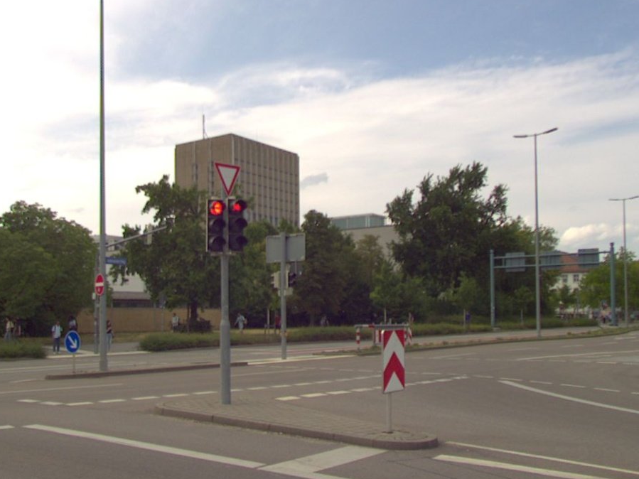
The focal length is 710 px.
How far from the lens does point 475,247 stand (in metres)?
81.5

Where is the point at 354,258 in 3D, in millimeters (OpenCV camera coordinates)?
(3665, 2093, 78956)

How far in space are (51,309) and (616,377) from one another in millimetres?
38521

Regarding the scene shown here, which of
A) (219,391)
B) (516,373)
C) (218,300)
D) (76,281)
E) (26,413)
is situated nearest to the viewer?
(26,413)

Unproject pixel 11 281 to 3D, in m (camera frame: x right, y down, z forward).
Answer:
(-16.19, 2.08, 35.64)

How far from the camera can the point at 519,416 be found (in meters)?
11.5

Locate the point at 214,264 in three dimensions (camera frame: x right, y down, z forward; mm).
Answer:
(-7329, 1690, 48632)

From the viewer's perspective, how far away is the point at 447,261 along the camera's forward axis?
81.5 metres

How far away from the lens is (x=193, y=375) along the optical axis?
19.0 metres

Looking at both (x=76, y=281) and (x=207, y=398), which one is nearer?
(x=207, y=398)

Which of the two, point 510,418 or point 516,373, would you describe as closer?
point 510,418

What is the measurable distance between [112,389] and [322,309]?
180 feet

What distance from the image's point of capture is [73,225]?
41.5 metres

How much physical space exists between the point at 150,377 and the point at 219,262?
30.4m

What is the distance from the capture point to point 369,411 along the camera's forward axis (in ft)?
37.7

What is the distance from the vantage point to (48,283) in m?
36.2

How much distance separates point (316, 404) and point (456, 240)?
7163 cm

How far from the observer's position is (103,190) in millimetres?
20034

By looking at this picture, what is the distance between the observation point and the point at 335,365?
2287cm

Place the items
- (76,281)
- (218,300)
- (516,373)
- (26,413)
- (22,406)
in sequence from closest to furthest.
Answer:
(26,413) → (22,406) → (516,373) → (76,281) → (218,300)

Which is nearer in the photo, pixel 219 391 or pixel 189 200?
pixel 219 391

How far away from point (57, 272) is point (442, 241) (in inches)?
2107

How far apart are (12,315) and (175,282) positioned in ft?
48.3
